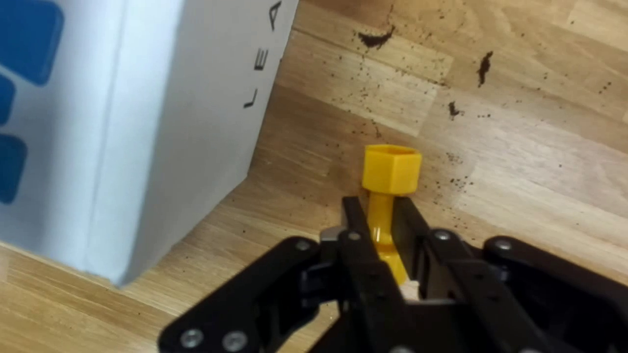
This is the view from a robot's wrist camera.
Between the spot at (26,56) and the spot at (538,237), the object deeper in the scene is the spot at (538,237).
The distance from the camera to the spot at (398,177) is 17 cm.
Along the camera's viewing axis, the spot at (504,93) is 18 cm out.
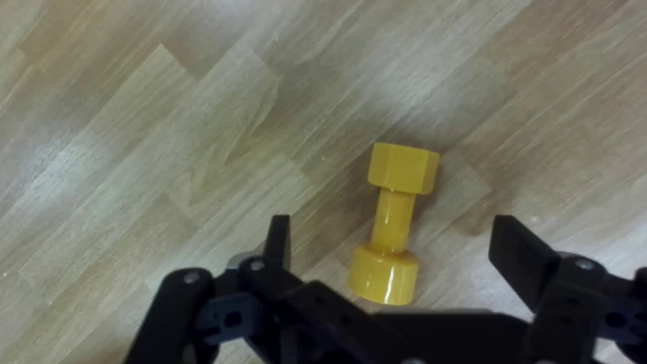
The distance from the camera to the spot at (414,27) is 17 cm.
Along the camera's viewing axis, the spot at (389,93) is 18 cm out.
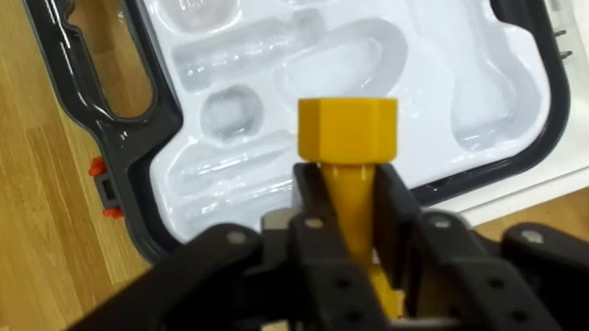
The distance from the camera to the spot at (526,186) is 33 cm.
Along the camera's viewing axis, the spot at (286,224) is 14 cm out.
